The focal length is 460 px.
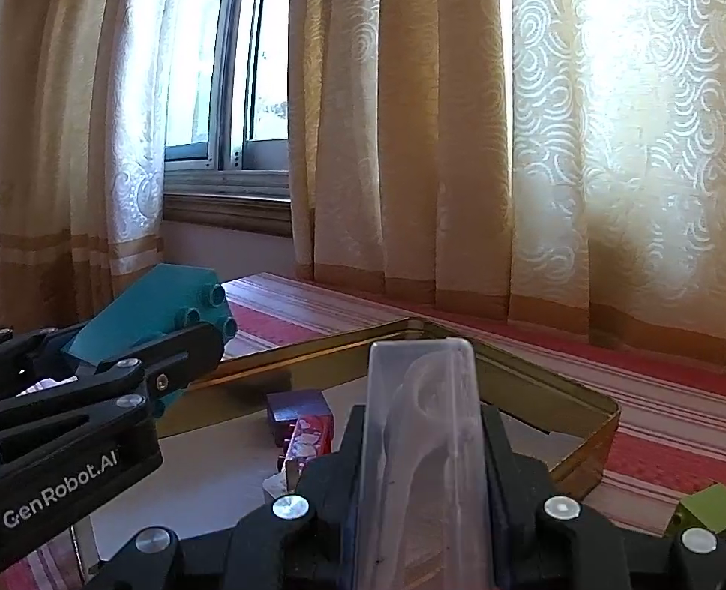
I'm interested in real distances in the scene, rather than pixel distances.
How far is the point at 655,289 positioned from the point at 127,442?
463mm

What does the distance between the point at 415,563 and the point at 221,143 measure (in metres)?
0.97

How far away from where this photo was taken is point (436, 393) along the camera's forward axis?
3.83 inches

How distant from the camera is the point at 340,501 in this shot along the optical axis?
80 mm

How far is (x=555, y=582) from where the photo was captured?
0.194 feet

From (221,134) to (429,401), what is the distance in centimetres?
94.1

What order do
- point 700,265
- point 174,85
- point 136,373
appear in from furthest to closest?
point 174,85
point 700,265
point 136,373

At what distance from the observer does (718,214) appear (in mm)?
328

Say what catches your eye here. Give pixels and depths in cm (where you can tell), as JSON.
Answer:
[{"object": "clear plastic case", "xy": [424, 504]}, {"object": "green cube", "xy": [712, 516], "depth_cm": 16.0}]

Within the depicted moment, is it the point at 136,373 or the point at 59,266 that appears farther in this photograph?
the point at 59,266

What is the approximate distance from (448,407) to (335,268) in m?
0.55

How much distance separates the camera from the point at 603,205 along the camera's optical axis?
43.5 centimetres

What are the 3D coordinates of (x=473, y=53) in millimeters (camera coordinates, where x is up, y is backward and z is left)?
(255, -426, -109)

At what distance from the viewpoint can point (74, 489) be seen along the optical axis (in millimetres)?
80

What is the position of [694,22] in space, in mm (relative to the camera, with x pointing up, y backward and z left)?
(255, -283, -292)

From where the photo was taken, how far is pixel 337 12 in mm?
510

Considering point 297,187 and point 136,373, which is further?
point 297,187

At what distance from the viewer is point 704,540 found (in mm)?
54
